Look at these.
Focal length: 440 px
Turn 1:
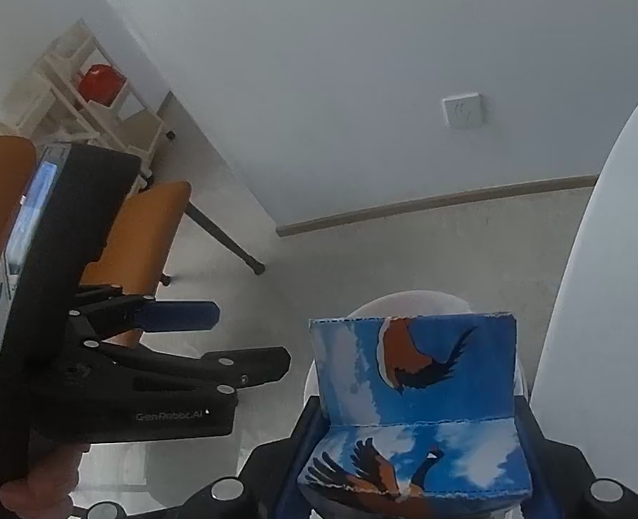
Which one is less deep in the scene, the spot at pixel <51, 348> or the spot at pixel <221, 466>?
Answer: The spot at pixel <51, 348>
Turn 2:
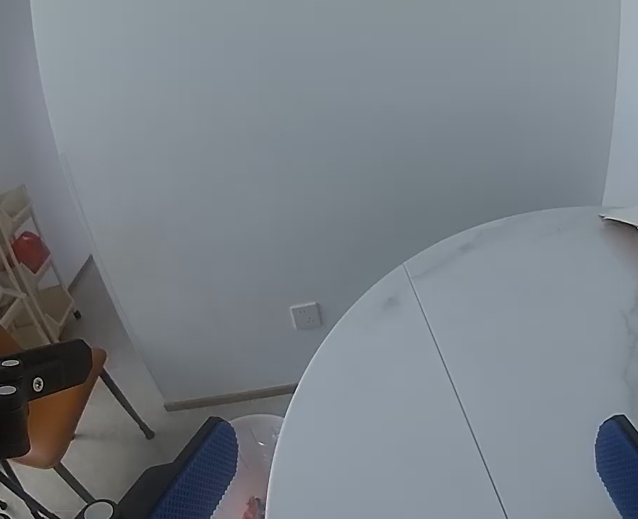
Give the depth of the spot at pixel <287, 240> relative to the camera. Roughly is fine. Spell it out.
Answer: One hundred twenty-three centimetres
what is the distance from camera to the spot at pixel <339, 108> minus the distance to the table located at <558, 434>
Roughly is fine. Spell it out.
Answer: Sixty-six centimetres
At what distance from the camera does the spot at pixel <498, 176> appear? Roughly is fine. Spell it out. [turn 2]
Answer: One hundred sixteen centimetres
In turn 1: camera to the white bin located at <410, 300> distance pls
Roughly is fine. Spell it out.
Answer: Fifty centimetres
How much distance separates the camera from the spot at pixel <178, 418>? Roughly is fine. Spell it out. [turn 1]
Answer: Fourteen centimetres
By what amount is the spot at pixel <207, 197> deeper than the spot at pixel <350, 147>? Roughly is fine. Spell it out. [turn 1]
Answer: Sixty-two centimetres
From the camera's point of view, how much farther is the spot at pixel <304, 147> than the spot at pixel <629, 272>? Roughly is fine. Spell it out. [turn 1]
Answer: Eighty-seven centimetres
